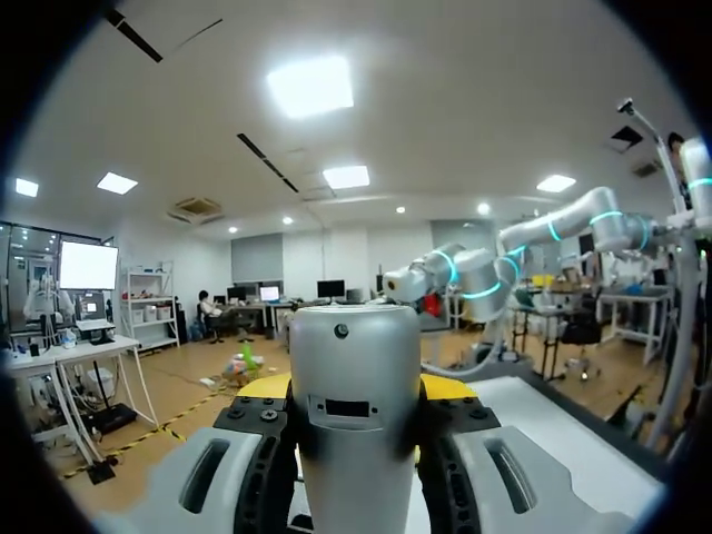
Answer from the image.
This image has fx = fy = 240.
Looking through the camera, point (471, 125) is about 1.9 meters away.
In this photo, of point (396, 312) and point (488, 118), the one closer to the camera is point (396, 312).
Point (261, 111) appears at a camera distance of 1.6 meters.
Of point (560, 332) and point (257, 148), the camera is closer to point (560, 332).
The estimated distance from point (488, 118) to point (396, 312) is 2.6 meters.
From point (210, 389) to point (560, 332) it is 3.8 meters.
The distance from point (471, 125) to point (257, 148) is 2.3 meters.
